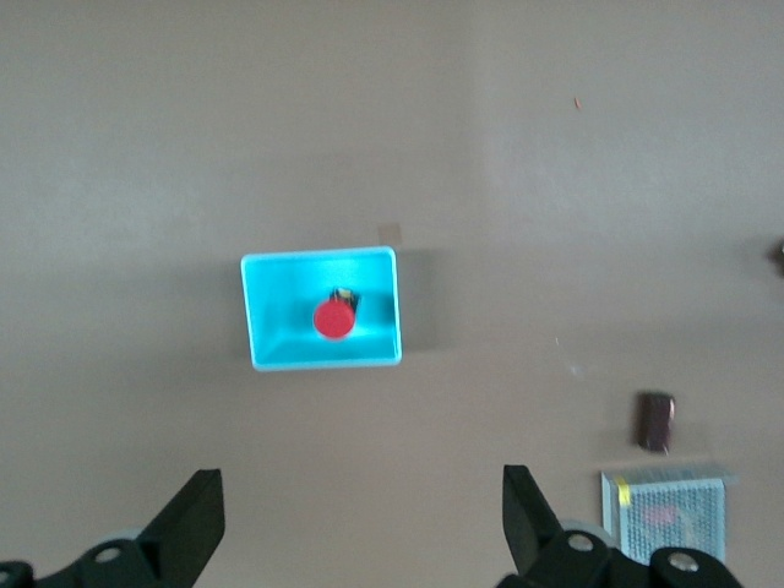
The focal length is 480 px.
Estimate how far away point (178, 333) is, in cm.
52.8
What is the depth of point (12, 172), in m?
0.50
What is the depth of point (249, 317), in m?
0.45
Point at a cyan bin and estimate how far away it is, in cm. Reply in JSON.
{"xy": [321, 358], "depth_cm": 46.9}
